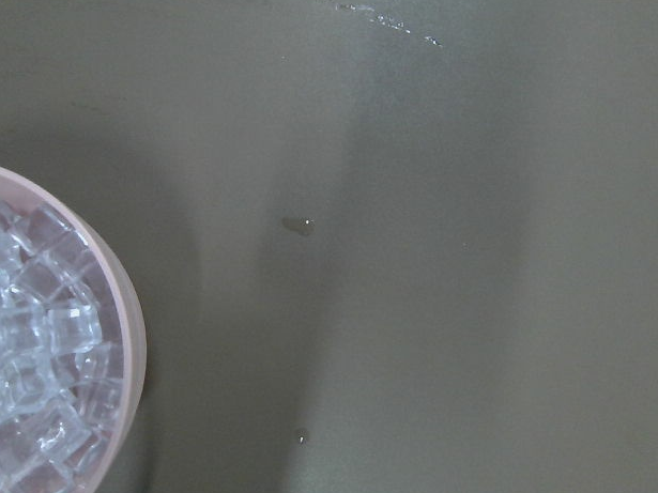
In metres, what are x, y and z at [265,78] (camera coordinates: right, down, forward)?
(-0.043, -0.114, 0.335)

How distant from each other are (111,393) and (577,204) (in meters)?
0.304

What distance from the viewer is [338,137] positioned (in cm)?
33.1

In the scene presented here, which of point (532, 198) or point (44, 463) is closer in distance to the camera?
point (44, 463)

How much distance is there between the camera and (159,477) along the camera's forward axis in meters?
0.313

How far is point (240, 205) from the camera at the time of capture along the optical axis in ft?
1.075

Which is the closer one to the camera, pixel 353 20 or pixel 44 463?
pixel 44 463

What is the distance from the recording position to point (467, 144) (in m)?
0.330

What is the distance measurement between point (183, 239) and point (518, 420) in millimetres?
245

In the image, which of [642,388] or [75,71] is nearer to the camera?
[642,388]

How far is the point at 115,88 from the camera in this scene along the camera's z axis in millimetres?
336

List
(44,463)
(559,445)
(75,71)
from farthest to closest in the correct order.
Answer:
(75,71), (559,445), (44,463)

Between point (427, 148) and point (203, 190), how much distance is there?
0.152m

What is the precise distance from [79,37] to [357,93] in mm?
197

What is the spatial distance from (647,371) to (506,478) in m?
0.113

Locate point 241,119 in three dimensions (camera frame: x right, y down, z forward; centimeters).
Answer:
(-5.9, -8.6, 33.3)

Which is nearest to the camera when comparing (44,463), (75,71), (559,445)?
(44,463)

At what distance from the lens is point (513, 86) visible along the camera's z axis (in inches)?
13.10

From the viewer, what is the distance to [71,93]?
0.336 meters

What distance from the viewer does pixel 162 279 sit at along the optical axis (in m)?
0.324

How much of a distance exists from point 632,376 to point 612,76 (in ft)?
0.651

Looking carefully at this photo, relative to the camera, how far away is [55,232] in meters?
0.268

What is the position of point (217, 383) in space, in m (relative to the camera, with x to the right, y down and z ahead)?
(-0.071, 0.088, 0.318)
